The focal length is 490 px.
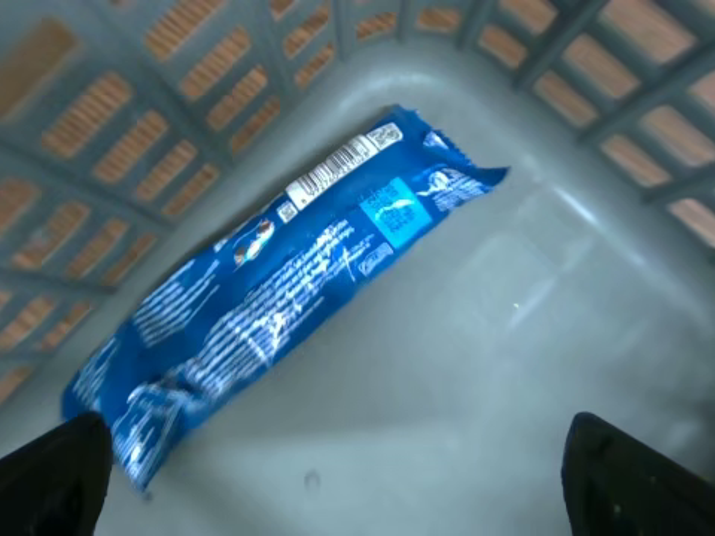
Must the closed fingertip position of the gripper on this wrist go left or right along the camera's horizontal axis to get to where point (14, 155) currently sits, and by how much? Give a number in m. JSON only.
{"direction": "left", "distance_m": 0.075}

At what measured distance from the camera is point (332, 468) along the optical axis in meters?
0.209

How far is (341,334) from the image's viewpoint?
211mm

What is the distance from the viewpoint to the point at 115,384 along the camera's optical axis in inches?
7.37

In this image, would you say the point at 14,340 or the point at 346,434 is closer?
the point at 14,340

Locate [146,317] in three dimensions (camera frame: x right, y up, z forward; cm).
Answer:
(-8.7, -2.1, 19.5)

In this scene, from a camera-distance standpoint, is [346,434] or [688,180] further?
[346,434]

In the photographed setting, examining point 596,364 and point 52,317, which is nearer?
point 52,317

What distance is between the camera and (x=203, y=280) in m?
0.192

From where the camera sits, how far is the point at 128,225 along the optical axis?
0.548 ft

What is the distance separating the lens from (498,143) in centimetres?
21.5

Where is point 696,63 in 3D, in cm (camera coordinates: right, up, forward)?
(9.5, 5.8, 14.1)

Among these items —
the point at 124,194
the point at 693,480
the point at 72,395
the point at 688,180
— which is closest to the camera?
the point at 693,480

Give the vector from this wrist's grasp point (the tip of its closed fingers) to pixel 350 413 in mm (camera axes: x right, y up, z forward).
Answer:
(3, -29, 116)

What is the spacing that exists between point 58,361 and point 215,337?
0.233 ft

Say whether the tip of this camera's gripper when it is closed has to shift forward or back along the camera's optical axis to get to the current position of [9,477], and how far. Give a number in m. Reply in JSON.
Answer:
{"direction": "back", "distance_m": 0.031}

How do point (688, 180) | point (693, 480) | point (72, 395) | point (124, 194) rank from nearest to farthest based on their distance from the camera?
point (693, 480) < point (124, 194) < point (688, 180) < point (72, 395)

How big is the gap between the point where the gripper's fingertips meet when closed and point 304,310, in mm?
96

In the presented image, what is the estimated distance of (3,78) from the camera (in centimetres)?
9.5

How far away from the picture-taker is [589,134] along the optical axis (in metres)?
0.193

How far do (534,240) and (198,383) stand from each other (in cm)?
15.3

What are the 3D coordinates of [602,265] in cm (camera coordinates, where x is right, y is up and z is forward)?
(10.6, 0.1, 21.6)

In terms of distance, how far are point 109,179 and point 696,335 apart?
0.236 meters

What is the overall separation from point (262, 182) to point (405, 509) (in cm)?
15.4

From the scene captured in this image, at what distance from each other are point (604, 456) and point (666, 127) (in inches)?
5.08

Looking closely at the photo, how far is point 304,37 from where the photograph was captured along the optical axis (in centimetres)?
16.9

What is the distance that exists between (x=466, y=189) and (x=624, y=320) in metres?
0.093
